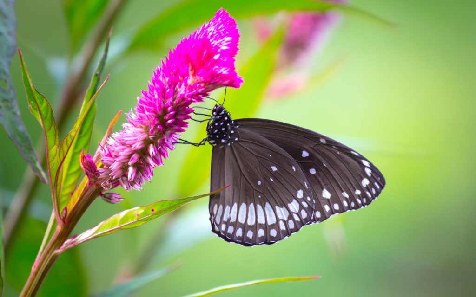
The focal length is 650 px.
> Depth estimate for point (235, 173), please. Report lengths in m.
approx. 0.19 m
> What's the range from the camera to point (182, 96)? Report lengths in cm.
approx. 11 cm
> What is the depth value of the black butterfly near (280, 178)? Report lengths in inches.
approx. 7 in
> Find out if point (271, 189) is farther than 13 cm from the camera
yes
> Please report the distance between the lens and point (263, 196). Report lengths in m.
approx. 0.19 m
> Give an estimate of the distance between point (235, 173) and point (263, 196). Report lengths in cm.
approx. 1 cm
